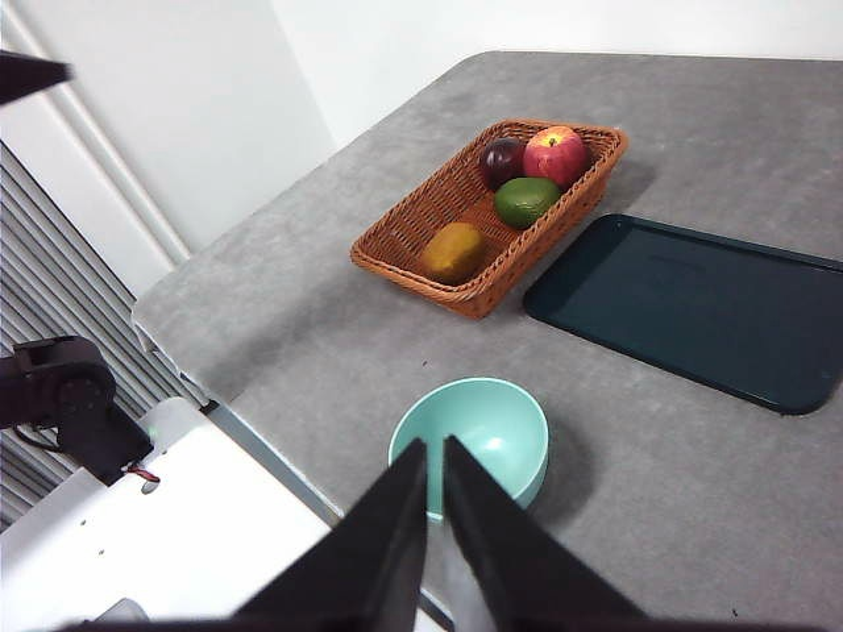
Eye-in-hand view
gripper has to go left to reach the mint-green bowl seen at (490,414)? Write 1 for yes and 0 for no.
0
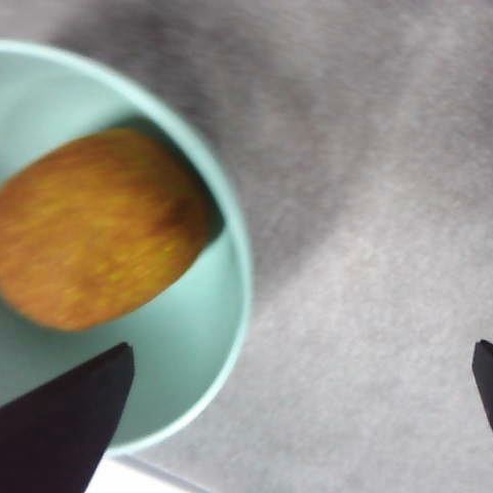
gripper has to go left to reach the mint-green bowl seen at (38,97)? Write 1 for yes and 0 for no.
1
